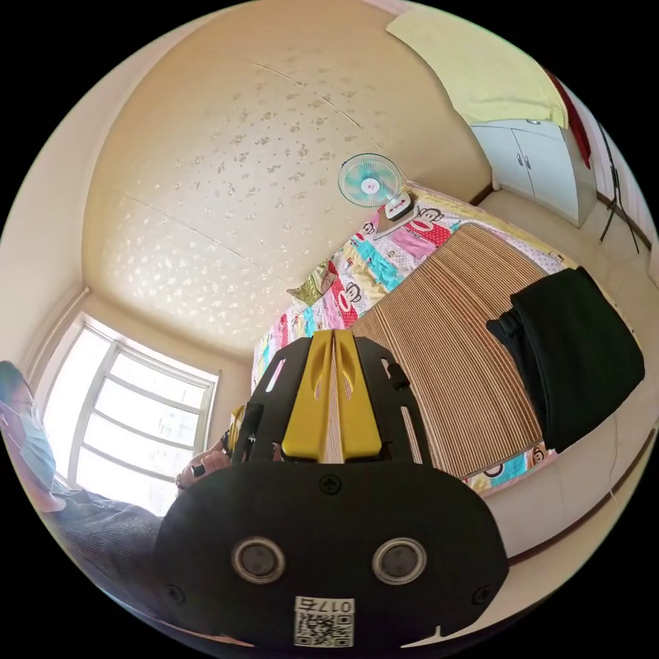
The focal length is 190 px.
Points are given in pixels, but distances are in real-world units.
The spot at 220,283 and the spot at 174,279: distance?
about 61 cm
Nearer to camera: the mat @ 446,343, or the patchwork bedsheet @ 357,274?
the mat
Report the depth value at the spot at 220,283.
about 199 cm
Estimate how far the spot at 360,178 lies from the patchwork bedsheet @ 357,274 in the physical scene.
about 75 cm
